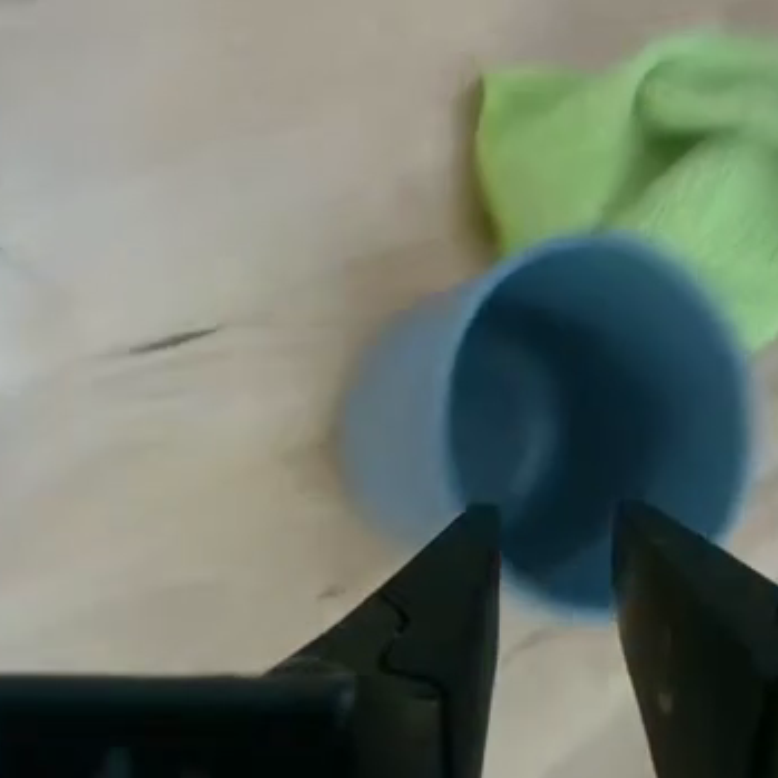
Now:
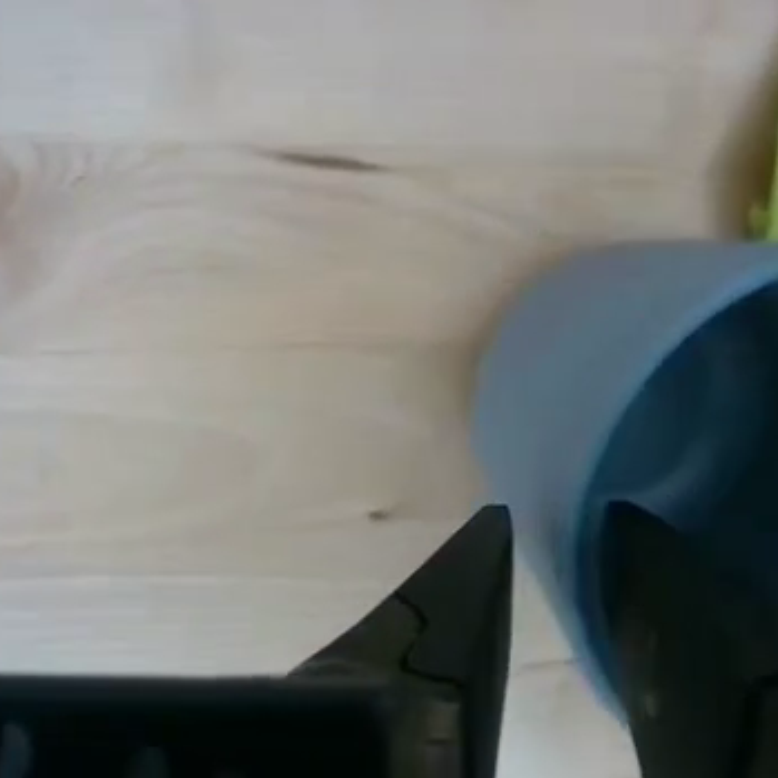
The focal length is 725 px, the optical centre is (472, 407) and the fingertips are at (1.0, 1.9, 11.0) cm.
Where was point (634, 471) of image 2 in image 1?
[493, 468]
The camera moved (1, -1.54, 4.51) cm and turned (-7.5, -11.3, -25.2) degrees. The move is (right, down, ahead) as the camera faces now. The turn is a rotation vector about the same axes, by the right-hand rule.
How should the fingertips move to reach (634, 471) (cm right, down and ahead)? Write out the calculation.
In image 1: (493, 468)
Lens distortion: small
With the camera's turn undone = (493, 468) rotated by (7.5, 11.3, 25.2) degrees = (626, 411)
Disparity in y = 411 - 471 = -60 px
Pixels from centre = 411 - 407 = 4 px
Depth = (focal length * move down - pixels from centre * move ahead) / disparity = (725 * (-1.54) - 4 * 4.51) / (-60) = (-1116.5 - 18.04) / (-60) = -1134.54 / (-60) = 18.9 cm
Right of the camera = (x - centre x) * depth / focal length = (634 - 472) * 18.9 / 725 = 4.2 cm
Down from the camera = (y - centre y) * depth / focal length = (471 - 407) * 18.9 / 725 = 1.7 cm
From the fingertips = (right, down, depth) - fingertips = (4.2, 1.7, 18.9) - (1.0, 1.9, 11.0) = (3.2, -0.2, 7.9) cm
Would the fingertips close on that exact spot? no
